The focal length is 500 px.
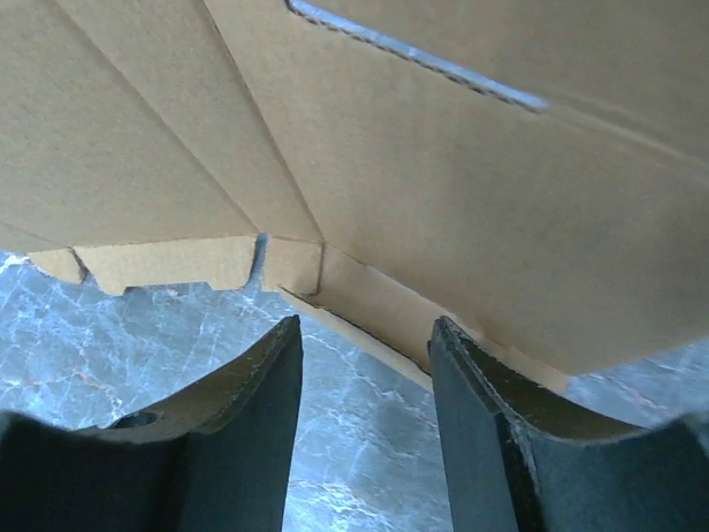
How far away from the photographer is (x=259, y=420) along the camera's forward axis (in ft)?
0.29

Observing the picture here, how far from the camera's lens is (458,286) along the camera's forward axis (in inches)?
5.94

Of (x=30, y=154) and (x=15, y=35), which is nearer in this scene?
(x=15, y=35)

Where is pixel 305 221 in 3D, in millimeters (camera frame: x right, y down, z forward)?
(-18, -16, 181)

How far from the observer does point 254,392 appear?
0.09 metres

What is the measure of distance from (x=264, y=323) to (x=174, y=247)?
4.8cm

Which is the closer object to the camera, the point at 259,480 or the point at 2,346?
the point at 259,480

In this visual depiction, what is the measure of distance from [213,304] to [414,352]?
3.33 inches

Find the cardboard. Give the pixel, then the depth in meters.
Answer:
(462, 166), 0.091 meters

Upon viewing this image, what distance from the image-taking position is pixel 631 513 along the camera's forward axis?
0.04m

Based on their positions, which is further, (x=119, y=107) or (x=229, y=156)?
(x=229, y=156)

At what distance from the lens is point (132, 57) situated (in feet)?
0.32

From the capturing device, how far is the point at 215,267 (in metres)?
0.20

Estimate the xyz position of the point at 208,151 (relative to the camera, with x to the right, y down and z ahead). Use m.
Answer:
(-0.038, -0.030, 0.132)

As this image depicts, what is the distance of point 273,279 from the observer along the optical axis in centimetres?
20.0

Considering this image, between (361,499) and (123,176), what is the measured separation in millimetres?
134

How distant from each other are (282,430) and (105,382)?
0.429ft

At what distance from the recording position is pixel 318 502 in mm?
181
